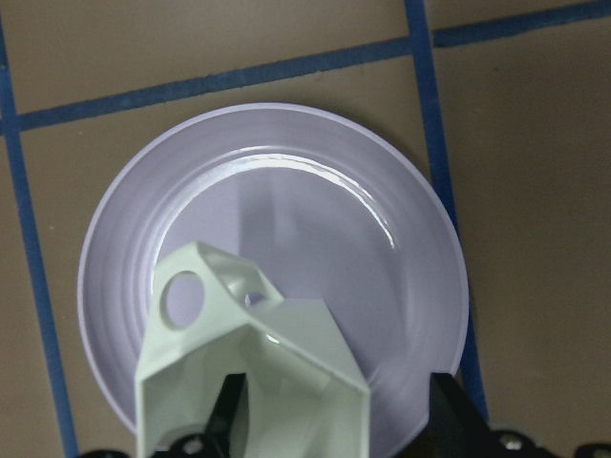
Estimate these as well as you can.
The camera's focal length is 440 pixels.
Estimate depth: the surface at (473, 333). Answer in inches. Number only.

9.3

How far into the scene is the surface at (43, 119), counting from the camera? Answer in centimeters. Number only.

25.4

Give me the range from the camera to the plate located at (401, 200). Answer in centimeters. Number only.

22.0

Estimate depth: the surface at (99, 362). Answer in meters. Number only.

0.235

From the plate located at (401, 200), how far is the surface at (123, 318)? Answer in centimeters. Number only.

16.3

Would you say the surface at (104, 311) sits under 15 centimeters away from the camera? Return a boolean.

false

